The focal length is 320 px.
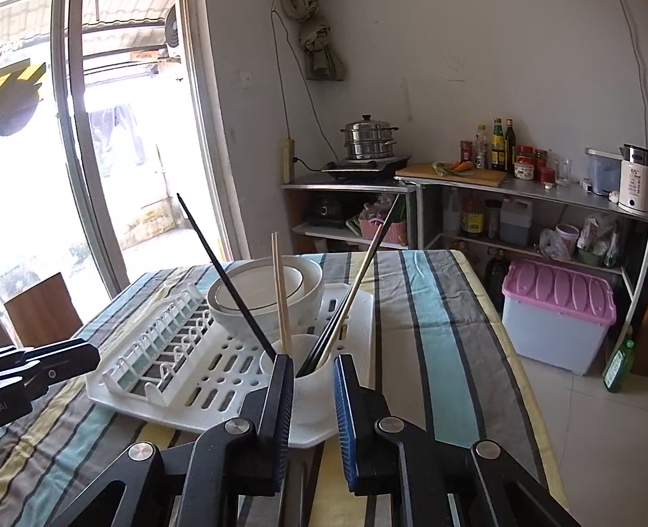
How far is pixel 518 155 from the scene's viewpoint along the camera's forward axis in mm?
1214

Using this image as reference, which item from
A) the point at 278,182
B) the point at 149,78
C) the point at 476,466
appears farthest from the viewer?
the point at 149,78

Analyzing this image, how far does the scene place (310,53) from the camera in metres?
1.57

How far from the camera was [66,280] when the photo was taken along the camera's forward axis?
994 millimetres

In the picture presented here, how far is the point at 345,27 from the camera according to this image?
58.41 inches

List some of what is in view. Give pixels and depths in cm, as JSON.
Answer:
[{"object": "cup", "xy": [308, 383], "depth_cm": 25.3}]

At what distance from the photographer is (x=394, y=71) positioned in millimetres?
1483

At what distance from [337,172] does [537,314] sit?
3.570ft

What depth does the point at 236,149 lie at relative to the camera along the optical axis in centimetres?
140.4

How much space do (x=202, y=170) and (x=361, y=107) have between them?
0.96 metres

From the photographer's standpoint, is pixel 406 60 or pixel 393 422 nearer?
pixel 393 422

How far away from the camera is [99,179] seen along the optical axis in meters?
1.00

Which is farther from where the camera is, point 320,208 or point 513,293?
point 320,208

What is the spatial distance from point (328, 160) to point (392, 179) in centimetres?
63.4

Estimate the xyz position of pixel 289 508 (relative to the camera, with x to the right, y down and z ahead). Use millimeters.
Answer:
(-27, 199, 200)

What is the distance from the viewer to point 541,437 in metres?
0.21

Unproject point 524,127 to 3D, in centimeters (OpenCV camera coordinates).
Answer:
(95.6, -66.3, 118.9)

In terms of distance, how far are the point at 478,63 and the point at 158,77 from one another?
2.98 metres
